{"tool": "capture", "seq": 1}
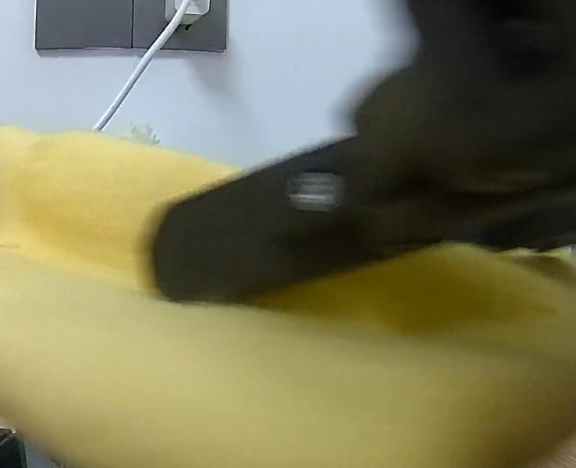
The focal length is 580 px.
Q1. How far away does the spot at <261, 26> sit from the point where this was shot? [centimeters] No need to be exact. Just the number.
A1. 49

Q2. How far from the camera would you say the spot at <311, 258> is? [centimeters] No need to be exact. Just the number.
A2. 7

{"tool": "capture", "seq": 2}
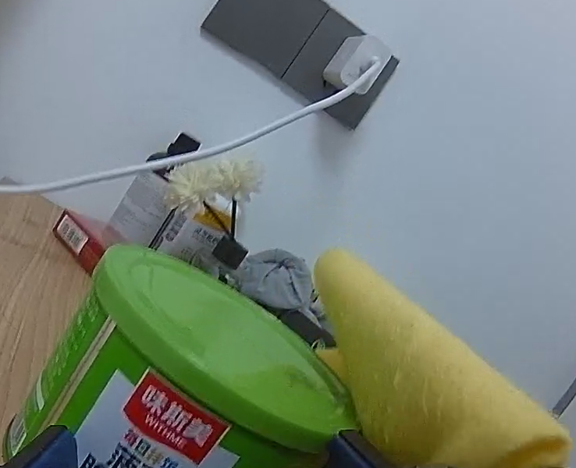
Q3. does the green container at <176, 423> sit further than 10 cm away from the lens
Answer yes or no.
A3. yes

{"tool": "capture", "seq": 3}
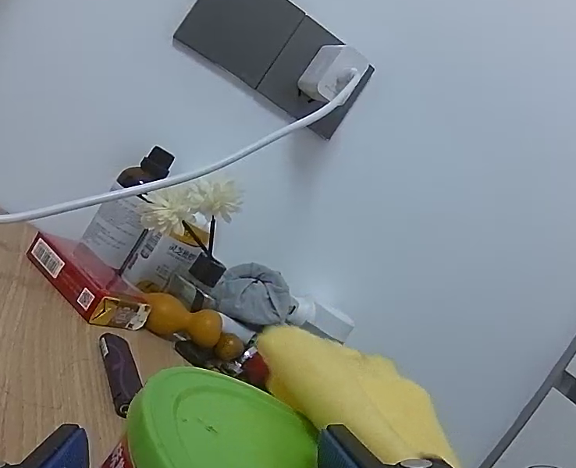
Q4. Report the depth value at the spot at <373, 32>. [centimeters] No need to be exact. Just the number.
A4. 49

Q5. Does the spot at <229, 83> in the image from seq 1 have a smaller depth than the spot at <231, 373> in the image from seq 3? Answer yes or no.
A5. no

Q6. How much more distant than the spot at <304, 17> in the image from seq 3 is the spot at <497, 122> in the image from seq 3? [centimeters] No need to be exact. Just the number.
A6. 9

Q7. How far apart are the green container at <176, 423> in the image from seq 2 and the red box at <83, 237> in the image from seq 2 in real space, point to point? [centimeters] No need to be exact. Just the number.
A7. 28

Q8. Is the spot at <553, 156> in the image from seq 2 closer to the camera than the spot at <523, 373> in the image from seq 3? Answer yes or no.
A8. yes

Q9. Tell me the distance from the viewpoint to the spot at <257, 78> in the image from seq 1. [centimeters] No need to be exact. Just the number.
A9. 50

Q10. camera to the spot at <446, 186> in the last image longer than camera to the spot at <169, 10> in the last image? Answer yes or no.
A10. yes

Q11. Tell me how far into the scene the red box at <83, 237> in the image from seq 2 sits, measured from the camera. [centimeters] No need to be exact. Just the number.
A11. 37

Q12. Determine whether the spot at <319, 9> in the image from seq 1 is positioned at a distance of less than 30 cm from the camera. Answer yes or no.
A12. no

